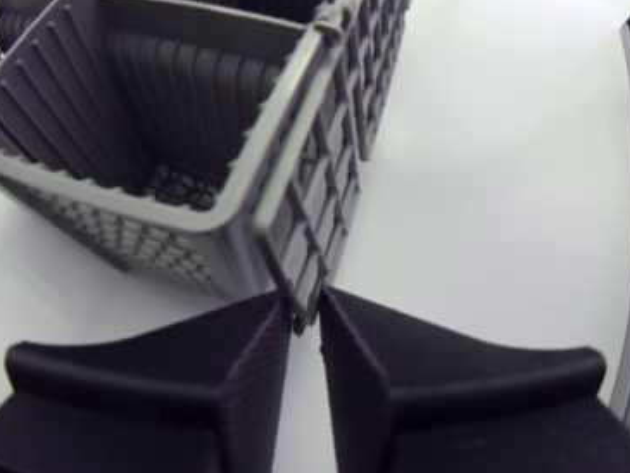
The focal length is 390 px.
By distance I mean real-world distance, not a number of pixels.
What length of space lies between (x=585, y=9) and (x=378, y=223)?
350mm

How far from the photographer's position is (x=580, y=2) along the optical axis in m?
0.29

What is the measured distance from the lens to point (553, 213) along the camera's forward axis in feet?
0.66

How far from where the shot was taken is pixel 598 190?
0.689 feet

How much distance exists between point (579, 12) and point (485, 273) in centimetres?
31.2

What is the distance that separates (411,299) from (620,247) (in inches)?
6.09

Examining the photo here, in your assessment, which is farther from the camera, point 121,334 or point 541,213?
point 541,213

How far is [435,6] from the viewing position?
0.822 ft

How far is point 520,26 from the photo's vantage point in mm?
255

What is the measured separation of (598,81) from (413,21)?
17.1 cm

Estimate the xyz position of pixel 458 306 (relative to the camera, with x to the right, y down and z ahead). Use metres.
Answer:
(0.070, 0.035, 0.180)

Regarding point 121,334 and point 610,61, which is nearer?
point 121,334

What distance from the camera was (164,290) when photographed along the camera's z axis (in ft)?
0.56

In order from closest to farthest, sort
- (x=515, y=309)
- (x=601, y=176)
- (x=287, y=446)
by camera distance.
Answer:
(x=287, y=446) < (x=515, y=309) < (x=601, y=176)

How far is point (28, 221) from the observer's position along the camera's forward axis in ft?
0.57

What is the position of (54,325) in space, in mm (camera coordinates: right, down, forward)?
(-128, 48, 160)

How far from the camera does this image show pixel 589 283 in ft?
0.62

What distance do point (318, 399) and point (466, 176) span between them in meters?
0.14

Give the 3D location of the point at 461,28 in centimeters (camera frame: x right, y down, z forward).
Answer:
(11.0, -15.0, 24.5)

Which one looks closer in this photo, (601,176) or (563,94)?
(601,176)

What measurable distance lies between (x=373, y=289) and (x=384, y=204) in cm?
4.4

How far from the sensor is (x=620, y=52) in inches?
10.51

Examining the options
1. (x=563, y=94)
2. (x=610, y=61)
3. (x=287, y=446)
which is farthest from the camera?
(x=610, y=61)
